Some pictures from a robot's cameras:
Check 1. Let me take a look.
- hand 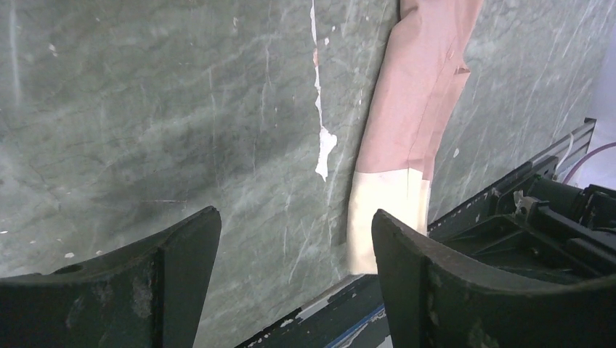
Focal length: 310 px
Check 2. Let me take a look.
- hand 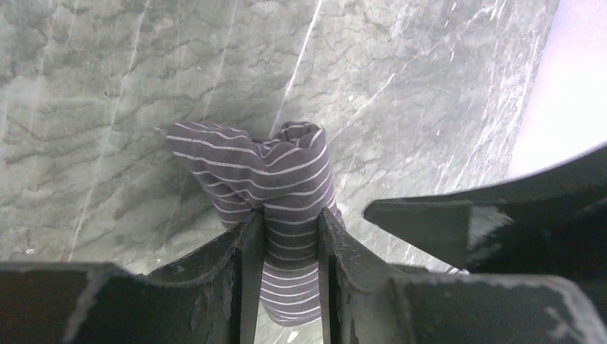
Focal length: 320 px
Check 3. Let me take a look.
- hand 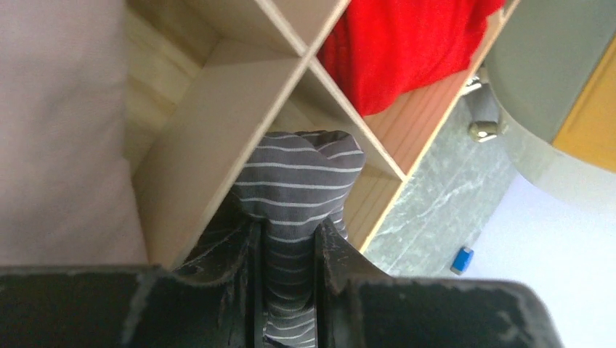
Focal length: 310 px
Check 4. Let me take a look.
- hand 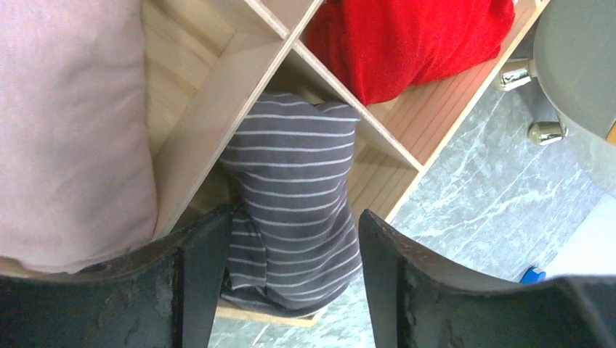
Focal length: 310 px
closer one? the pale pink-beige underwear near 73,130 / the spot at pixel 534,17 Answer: The pale pink-beige underwear near 73,130.
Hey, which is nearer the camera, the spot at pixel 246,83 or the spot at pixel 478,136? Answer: The spot at pixel 246,83.
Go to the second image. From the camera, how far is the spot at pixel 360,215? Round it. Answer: ~25 cm.
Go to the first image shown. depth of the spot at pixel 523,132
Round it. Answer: ~41 cm.
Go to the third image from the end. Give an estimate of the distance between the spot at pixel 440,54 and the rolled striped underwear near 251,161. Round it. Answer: ~21 cm.
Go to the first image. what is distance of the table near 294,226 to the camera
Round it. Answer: ~22 cm.
